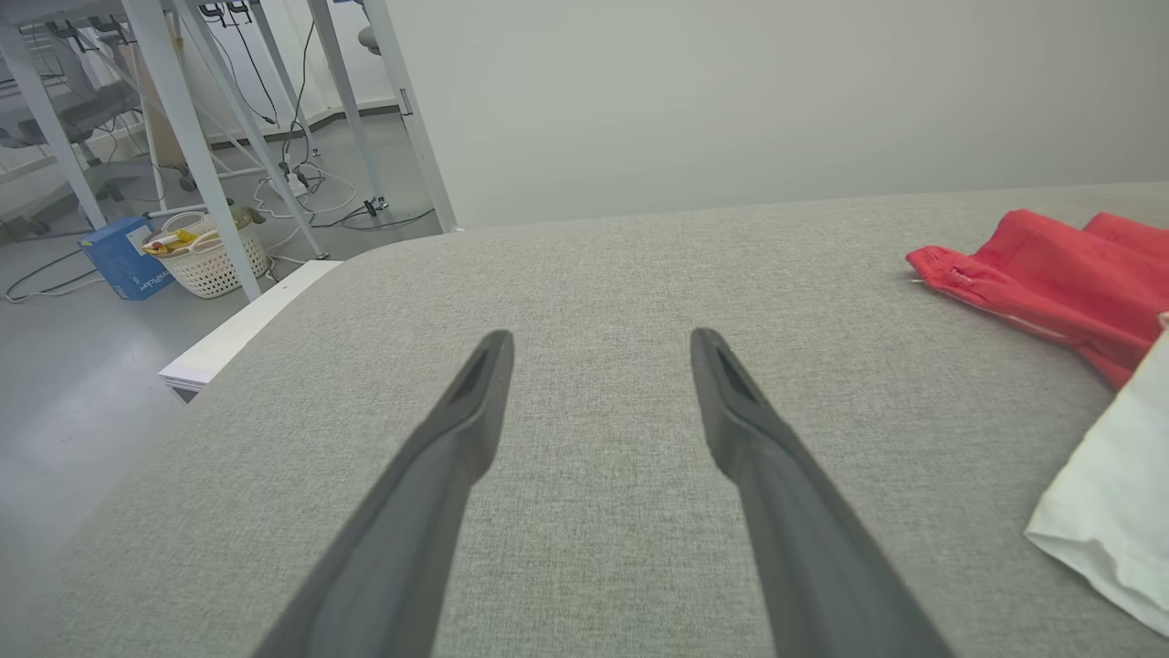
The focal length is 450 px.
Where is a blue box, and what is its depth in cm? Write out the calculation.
Location: (124, 258)
Endpoints: (110, 224), (147, 298)
Size in the image = √((147 − 110)² + (298 − 224)²) = 83 px
True size ≈ 22.0 cm
Depth = focal length × true size / size in the image = 450 × 22.0 / 83 = 119.3 cm
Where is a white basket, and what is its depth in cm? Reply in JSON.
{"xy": [211, 260], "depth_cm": 112.0}
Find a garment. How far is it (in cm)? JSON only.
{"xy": [1050, 273], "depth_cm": 23.4}
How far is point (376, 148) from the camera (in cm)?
226.2
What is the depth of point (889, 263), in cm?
29.1
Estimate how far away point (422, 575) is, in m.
0.06
